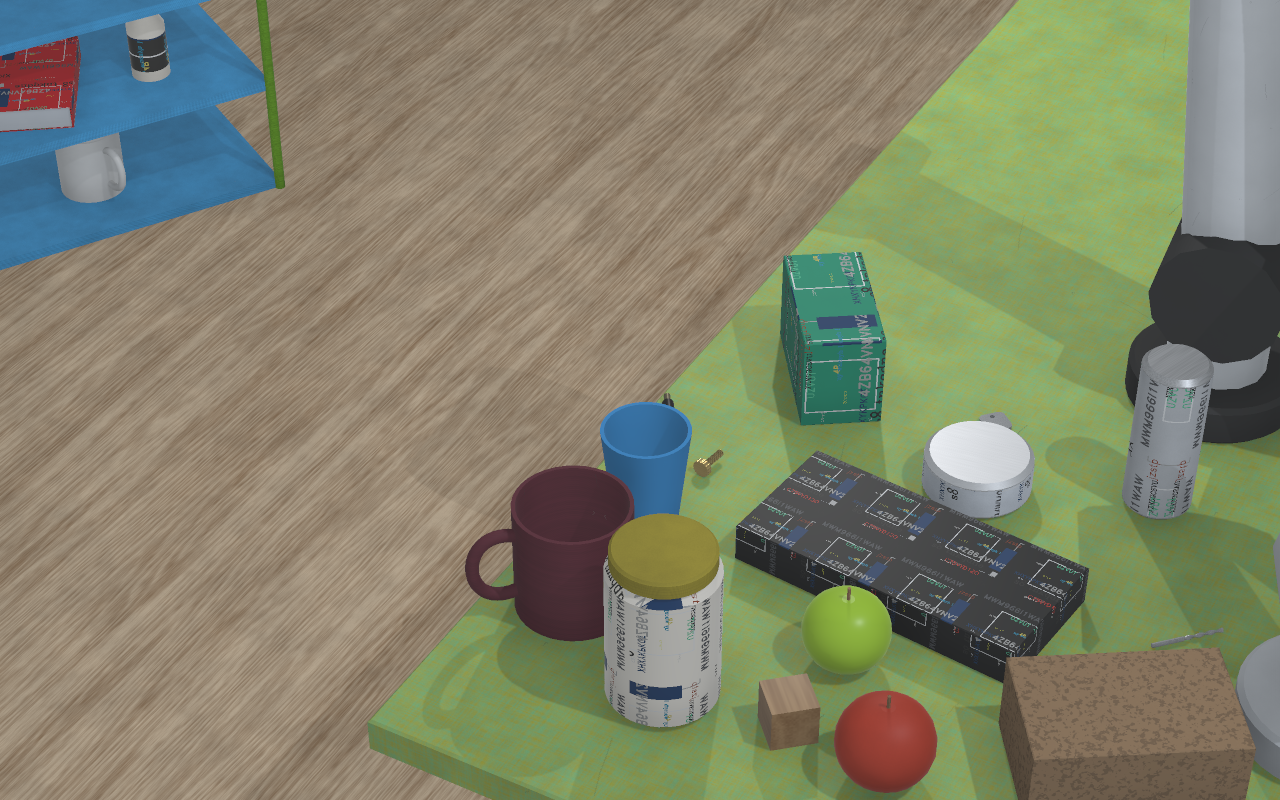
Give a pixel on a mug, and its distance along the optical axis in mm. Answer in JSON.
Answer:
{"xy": [553, 569], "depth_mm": 1785}

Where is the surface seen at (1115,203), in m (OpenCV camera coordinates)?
(0.430, -0.178, 2.284)

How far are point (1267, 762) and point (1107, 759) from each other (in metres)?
0.138

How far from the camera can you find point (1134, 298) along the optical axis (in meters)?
2.166

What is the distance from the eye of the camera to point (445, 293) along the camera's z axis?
3300 mm

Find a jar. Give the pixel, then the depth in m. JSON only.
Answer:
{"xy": [663, 620], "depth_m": 1.687}

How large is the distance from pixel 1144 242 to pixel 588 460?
0.964 m

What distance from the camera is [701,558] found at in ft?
5.553

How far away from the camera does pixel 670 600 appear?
5.519ft

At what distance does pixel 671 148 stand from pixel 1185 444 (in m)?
1.781

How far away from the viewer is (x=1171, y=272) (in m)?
1.939

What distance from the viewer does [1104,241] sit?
2235 millimetres

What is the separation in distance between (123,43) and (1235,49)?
202.2 cm

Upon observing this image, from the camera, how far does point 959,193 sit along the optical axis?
229.7cm

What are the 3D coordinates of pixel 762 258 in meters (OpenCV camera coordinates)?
(0.163, -0.189, 3.365)

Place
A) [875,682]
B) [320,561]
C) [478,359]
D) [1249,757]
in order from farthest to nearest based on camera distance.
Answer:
[478,359]
[320,561]
[875,682]
[1249,757]

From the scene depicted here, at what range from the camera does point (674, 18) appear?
12.739 ft

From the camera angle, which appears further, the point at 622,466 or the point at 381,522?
the point at 381,522

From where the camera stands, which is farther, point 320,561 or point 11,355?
point 11,355
